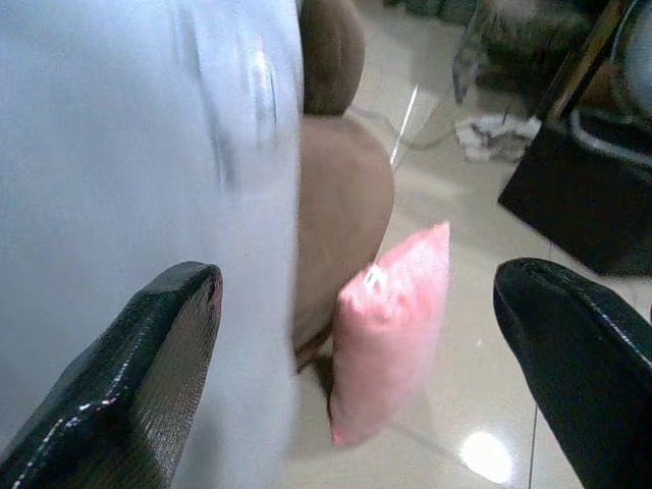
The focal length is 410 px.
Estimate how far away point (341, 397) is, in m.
0.716
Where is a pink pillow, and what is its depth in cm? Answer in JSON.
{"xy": [392, 325], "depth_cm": 61.2}
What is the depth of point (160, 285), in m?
0.081
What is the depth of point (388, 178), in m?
0.788
